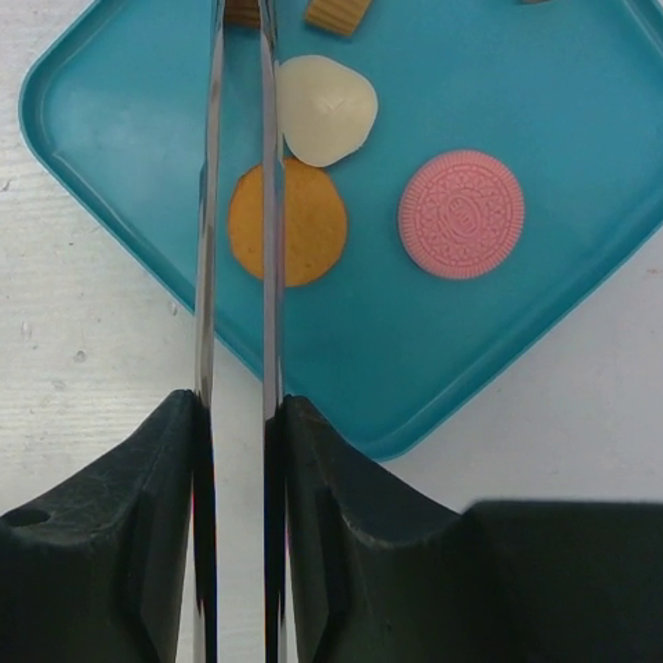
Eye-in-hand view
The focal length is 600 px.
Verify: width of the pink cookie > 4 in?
No
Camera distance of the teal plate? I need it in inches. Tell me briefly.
Estimated at 8.3 in.
